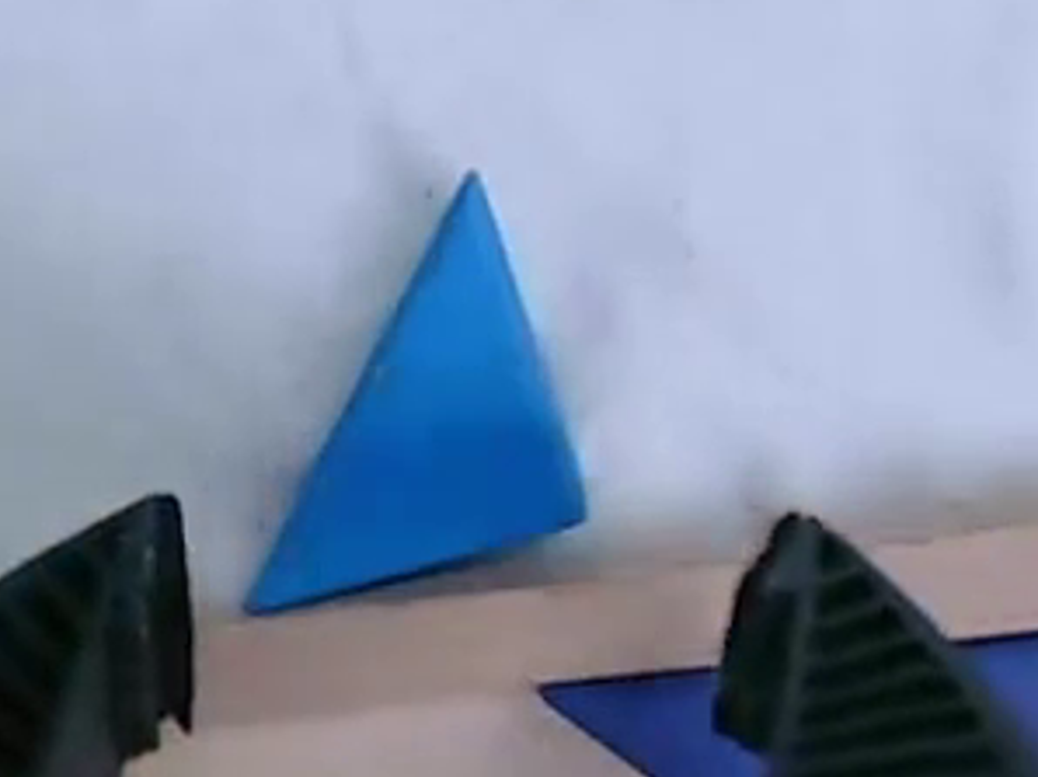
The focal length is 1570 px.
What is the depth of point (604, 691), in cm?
14.4
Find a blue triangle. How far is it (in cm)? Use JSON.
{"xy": [447, 465], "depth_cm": 14.3}
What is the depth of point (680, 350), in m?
0.147
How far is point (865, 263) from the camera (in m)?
0.142
